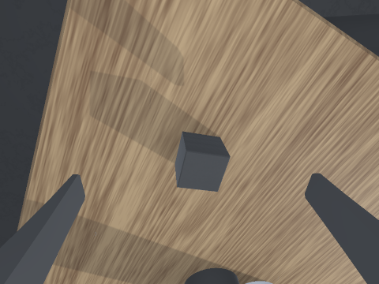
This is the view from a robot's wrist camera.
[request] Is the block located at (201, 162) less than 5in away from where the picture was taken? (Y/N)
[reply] Y
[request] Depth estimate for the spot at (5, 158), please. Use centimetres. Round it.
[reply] 92cm
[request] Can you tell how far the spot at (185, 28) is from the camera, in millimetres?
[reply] 95mm
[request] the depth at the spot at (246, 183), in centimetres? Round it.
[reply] 14cm
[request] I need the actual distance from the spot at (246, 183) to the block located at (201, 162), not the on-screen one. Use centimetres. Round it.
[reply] 5cm
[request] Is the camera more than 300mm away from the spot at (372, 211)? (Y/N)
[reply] N
